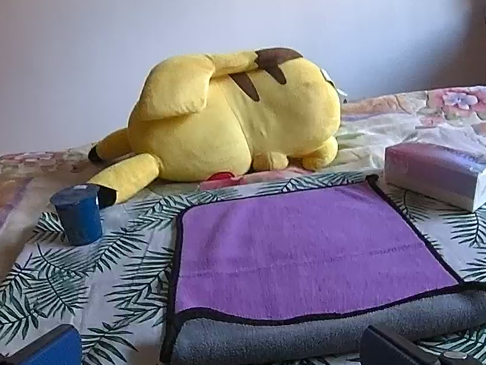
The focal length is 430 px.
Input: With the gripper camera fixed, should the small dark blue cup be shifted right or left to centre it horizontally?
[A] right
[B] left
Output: A
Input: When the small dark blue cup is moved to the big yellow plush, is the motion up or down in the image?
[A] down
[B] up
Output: B
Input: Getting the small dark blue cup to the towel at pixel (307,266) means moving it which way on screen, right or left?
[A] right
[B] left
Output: A
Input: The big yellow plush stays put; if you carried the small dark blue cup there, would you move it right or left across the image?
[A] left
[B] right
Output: B
